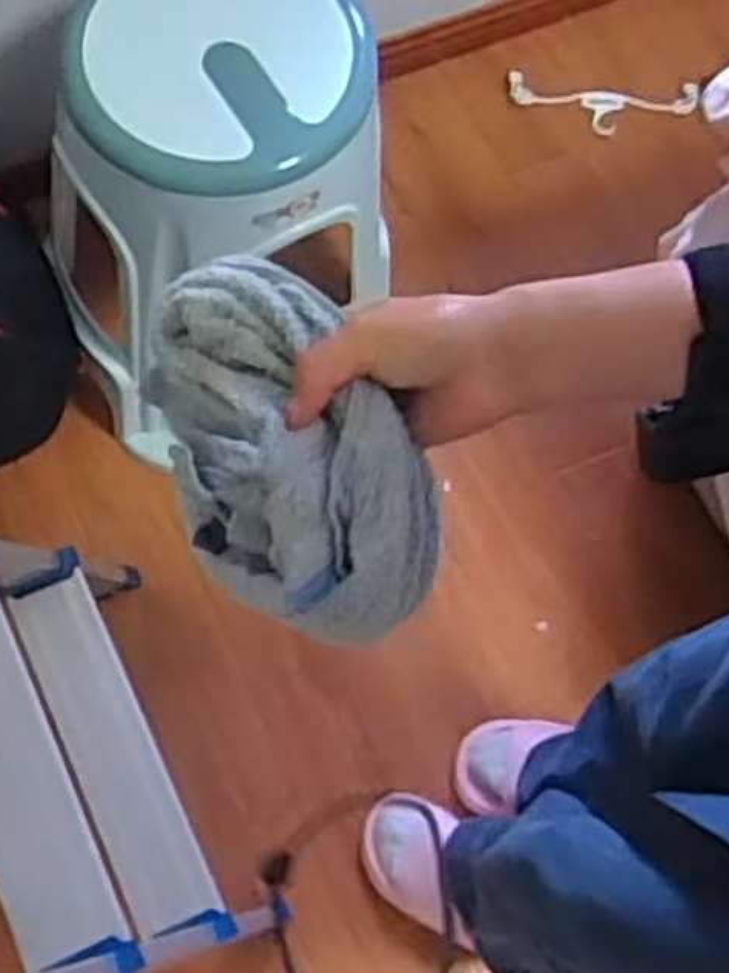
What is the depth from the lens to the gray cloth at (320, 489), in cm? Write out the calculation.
Edge pixels: (180, 274), (381, 639)
Actual size across the line of sight ≈ 19.3 cm
Apparent size = sqrt((381 - 180)^2 + (639 - 274)^2) = 417 px
Focal length ≈ 1150 px
Depth = focal length * actual size / apparent size = 1150 * 19.3 / 417 = 53.2 cm
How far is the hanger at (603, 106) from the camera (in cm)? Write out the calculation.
Edge pixels: (506, 93), (698, 108)
Actual size across the line of sight ≈ 27.7 cm
Apparent size = sqrt((698 - 506)^2 + (108 - 93)^2) = 193 px
Depth = focal length * actual size / apparent size = 1150 * 27.7 / 193 = 165.1 cm
